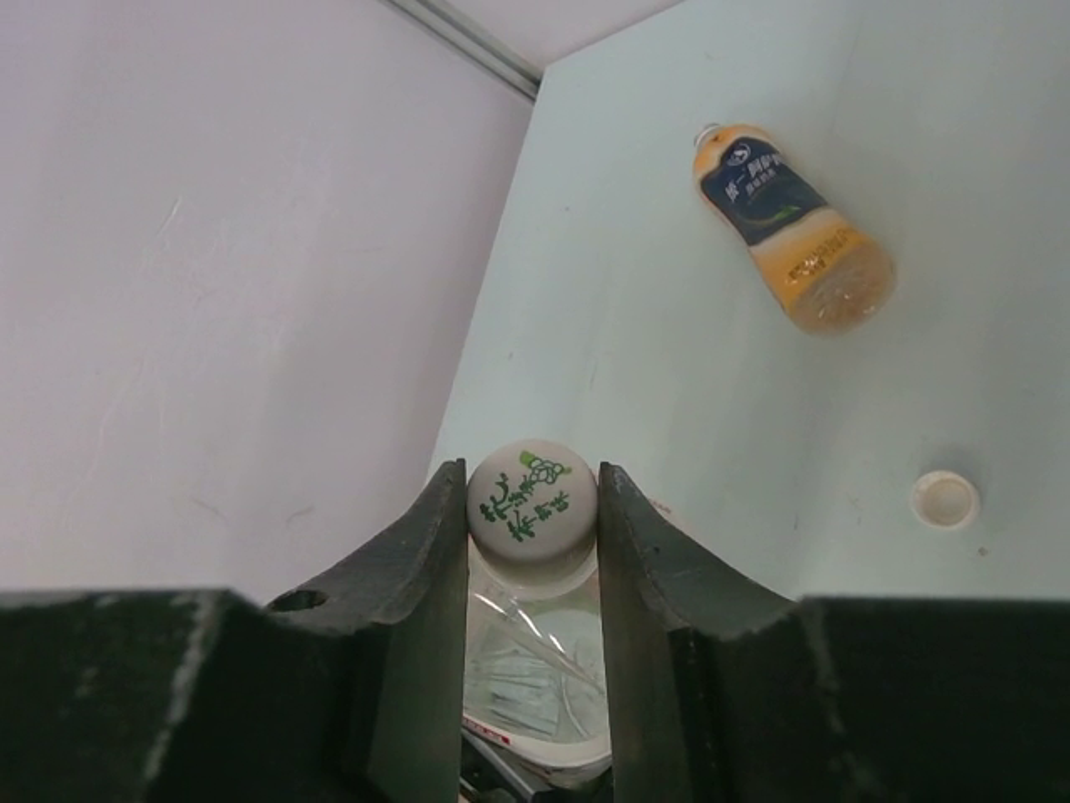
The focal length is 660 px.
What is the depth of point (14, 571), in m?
0.61
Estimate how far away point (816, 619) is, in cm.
3.3
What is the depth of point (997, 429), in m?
0.35
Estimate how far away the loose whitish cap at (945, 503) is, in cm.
35.9
